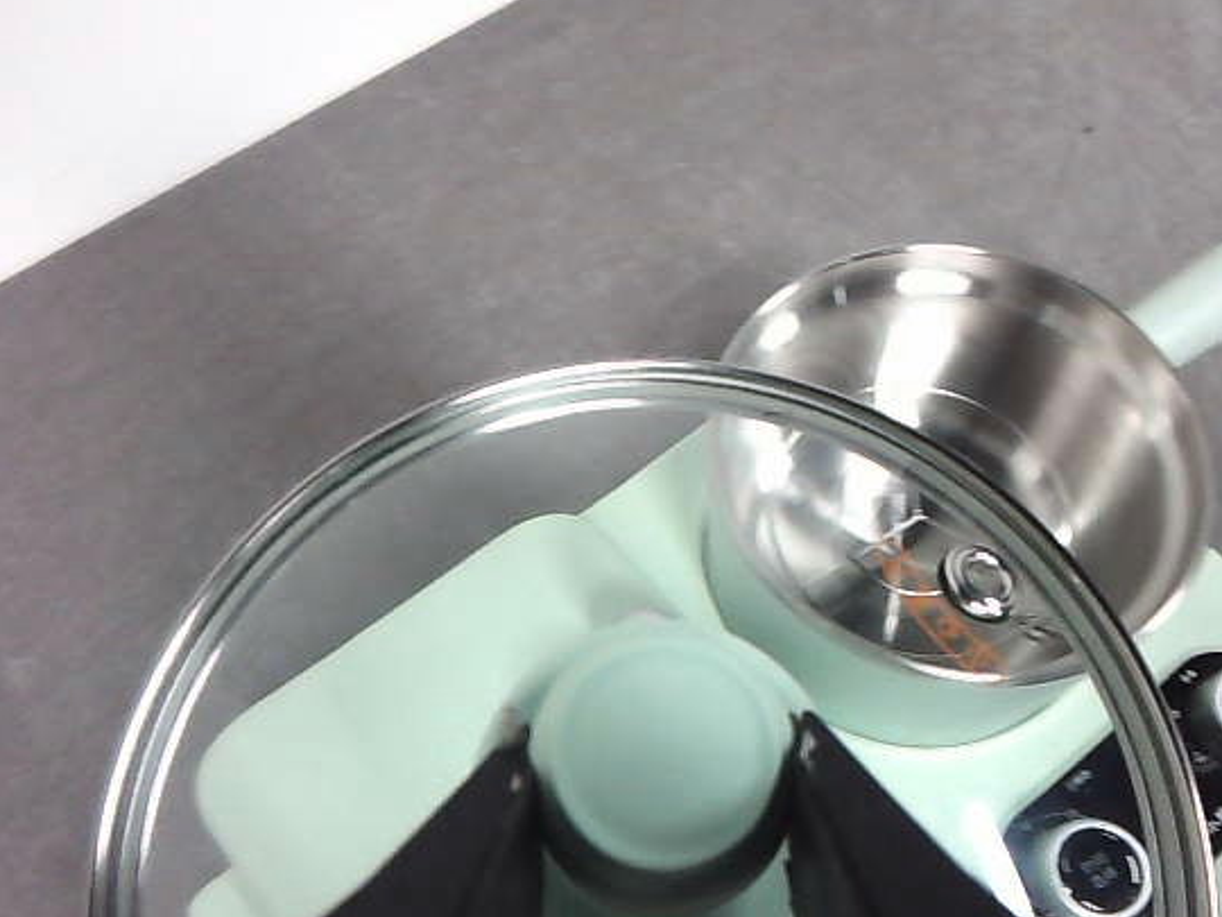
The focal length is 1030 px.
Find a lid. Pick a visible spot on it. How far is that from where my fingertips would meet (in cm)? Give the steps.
Where the fingertips would meet: pixel (672, 755), depth ~ 12.3 cm
Lid: pixel (503, 564), depth ~ 36.7 cm
Ahead = object depth - fingertip depth = 36.7 - 12.3 = 24.4 cm
Right of the fingertips ~ -5.8 cm
Down from the fingertips ~ -0.9 cm
Total distance = sqrt(ahead**2 + right**2 + down**2) = sqrt(24.4**2 + (-5.8)**2 + (-0.9)**2) = 25.1 cm
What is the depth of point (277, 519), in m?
0.16
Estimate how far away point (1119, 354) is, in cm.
33.5
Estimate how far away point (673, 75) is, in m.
0.59
